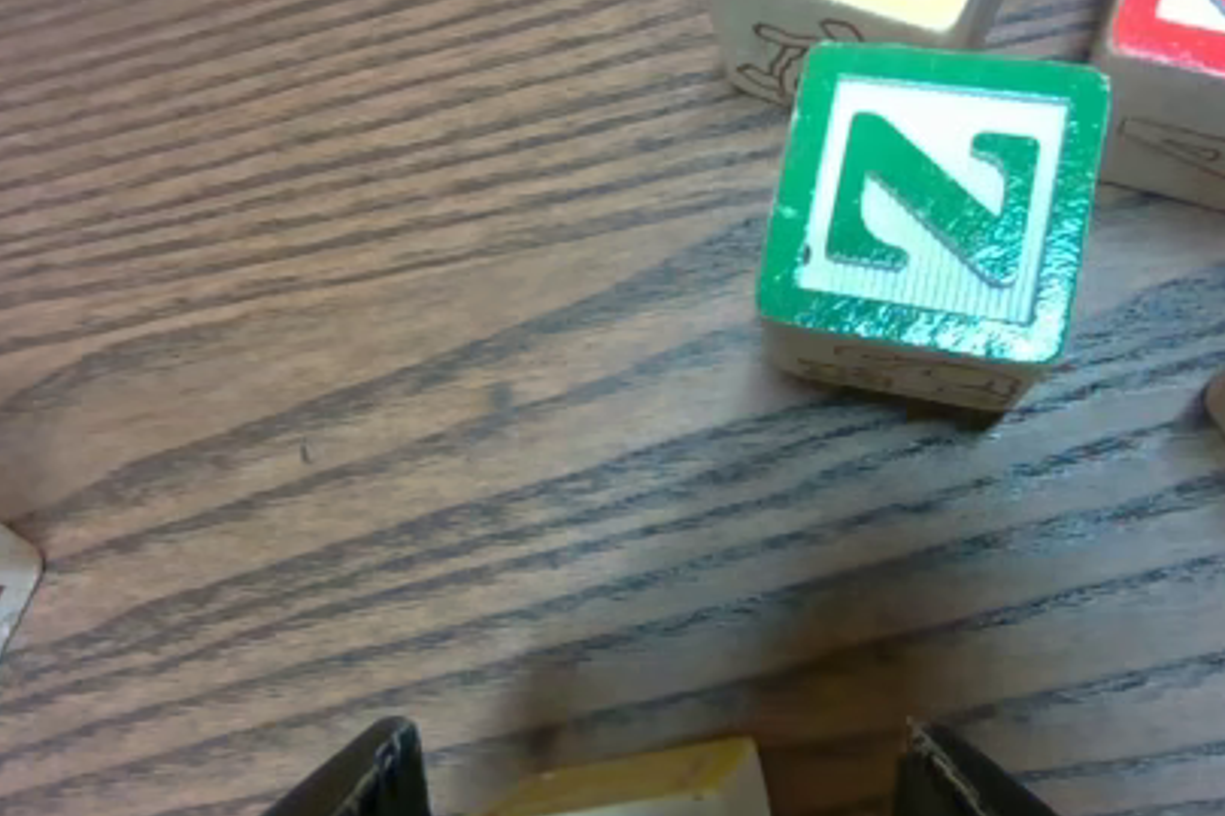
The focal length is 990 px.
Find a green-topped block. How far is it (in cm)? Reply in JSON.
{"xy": [944, 156], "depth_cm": 9.6}
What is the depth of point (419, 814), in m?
0.098
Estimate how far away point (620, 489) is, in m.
0.130
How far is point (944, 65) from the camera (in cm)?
9.7
